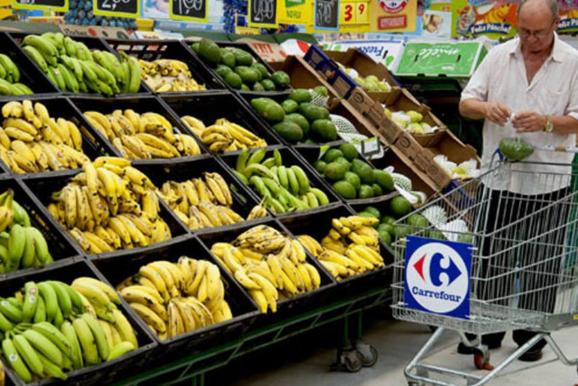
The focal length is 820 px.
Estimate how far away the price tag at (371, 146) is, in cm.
581.6
